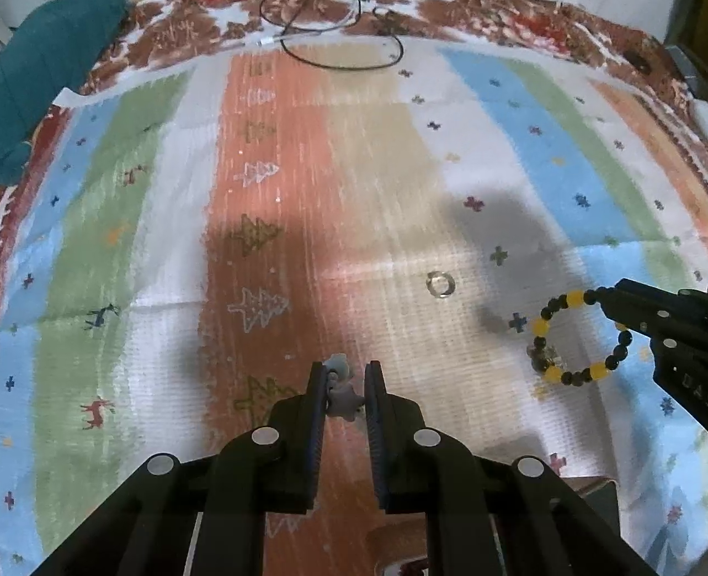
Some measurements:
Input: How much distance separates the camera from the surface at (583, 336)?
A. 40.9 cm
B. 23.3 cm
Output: B
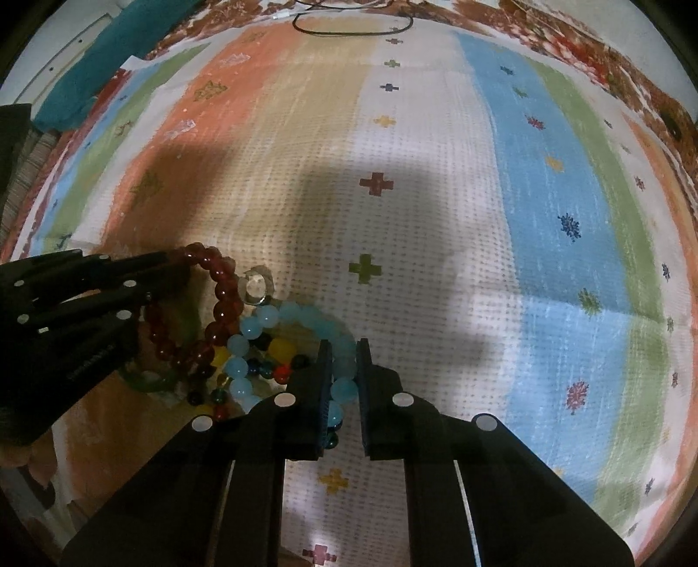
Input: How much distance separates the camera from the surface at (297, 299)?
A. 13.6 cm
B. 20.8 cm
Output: A
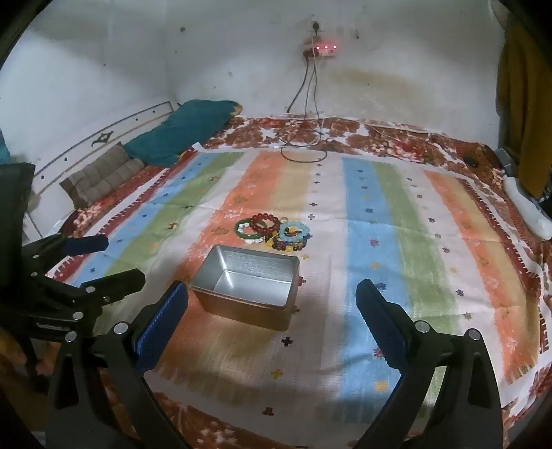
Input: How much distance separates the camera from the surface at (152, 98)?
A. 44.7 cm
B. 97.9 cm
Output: B
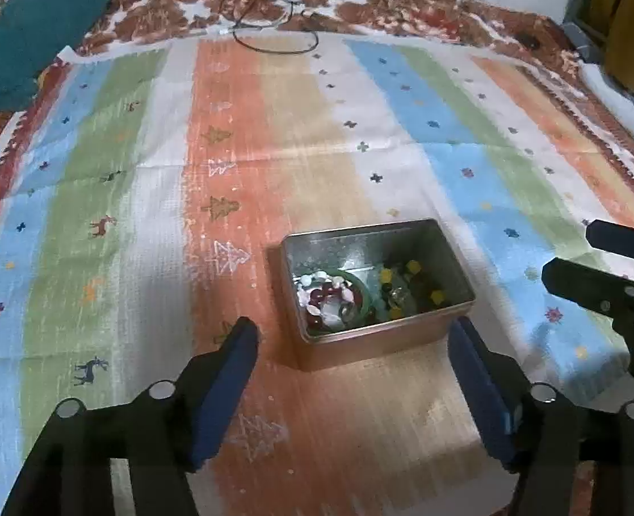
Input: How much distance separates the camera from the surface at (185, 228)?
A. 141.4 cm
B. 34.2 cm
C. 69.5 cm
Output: B
